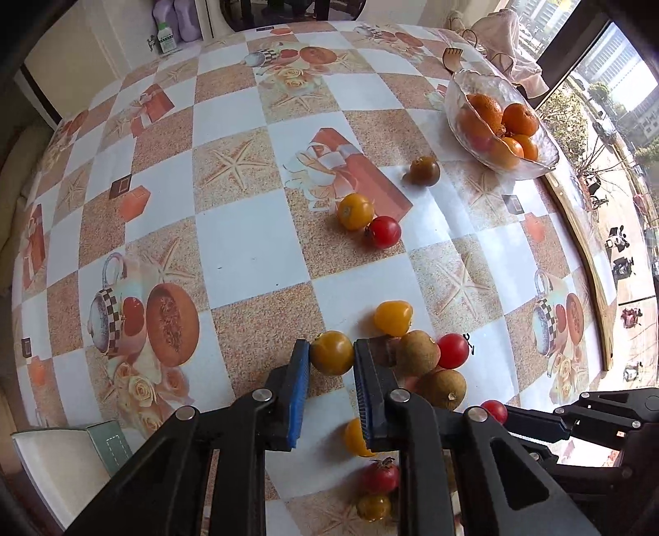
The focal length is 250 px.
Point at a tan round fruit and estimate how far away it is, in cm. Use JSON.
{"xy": [330, 352], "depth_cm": 11.3}
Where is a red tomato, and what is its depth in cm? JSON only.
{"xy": [383, 231], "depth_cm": 14.3}
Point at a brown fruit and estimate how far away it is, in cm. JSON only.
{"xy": [417, 354], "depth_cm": 12.4}
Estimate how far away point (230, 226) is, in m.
0.152
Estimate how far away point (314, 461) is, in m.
0.126
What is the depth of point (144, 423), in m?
0.117
